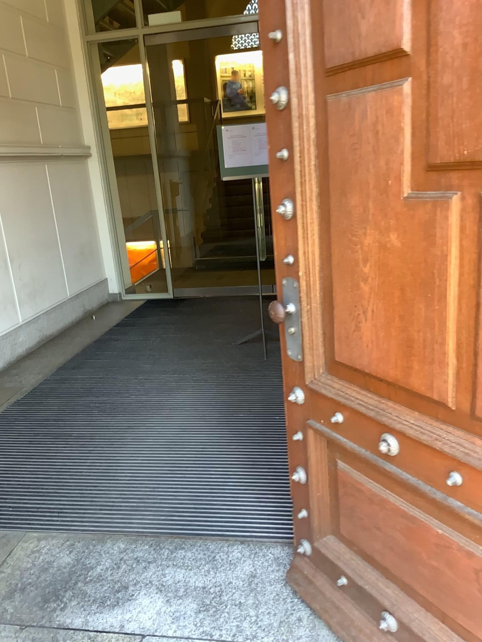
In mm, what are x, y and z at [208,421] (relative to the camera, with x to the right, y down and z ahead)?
(-194, 662, 3277)

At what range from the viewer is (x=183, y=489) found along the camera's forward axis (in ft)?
8.50

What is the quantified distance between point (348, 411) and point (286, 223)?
0.59 meters

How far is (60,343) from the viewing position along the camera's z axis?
193 inches

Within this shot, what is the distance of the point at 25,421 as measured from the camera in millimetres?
3480

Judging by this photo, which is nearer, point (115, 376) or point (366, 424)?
point (366, 424)

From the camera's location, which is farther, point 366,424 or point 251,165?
point 251,165

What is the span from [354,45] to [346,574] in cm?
155

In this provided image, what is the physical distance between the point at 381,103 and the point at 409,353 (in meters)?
0.59

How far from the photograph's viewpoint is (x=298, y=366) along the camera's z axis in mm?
1690

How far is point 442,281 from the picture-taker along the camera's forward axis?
1.17m

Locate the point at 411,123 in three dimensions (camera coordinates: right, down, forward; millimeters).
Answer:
(369, -411, 1143)

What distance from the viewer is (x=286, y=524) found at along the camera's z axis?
2277mm

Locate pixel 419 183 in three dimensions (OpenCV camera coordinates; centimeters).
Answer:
(39, -29, 116)

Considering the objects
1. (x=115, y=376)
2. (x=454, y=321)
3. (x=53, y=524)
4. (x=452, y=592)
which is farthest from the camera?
(x=115, y=376)

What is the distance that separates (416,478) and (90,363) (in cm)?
345

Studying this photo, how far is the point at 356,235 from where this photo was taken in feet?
4.46

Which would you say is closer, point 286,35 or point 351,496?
point 286,35

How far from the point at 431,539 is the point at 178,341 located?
351 centimetres

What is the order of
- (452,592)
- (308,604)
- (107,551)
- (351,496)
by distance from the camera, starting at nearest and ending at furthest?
(452,592)
(351,496)
(308,604)
(107,551)

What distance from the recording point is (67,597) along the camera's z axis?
1.98 metres

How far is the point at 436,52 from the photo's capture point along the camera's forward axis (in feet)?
3.46

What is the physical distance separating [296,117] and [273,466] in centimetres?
185
